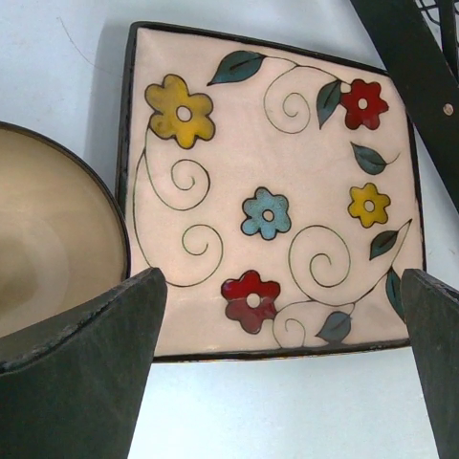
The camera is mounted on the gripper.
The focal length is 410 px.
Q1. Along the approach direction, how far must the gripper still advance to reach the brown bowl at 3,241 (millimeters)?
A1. 52

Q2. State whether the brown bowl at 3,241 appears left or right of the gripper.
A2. left

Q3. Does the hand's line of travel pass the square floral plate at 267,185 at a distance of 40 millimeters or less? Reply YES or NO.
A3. NO

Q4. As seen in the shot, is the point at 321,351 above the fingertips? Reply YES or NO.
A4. NO

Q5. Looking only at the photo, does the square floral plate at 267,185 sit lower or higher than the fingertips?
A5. higher

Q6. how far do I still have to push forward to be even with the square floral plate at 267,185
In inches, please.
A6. 4.8

